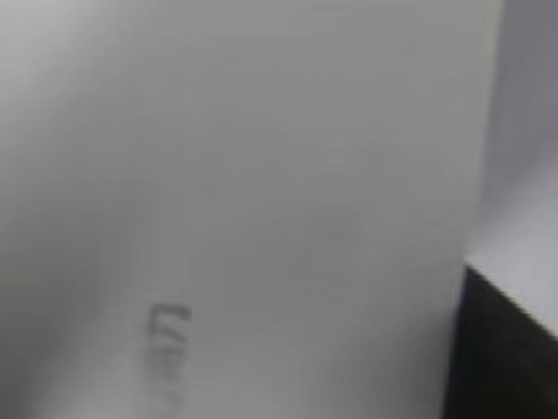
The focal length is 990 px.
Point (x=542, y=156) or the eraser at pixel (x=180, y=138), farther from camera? Point (x=542, y=156)
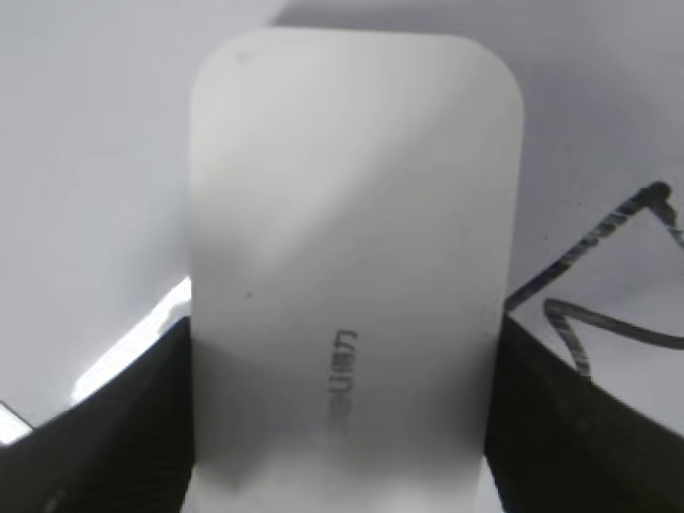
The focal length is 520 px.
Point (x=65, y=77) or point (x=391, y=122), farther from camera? Point (x=65, y=77)
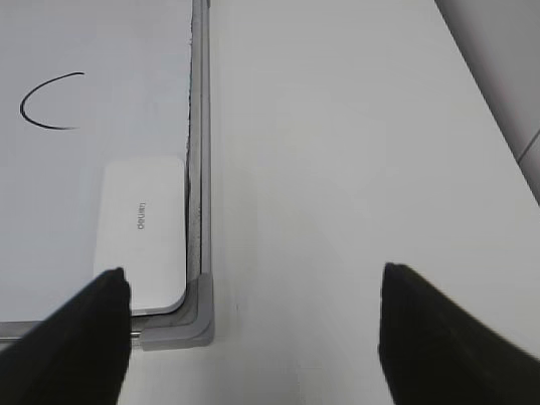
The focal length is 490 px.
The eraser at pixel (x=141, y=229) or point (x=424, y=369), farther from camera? The eraser at pixel (x=141, y=229)
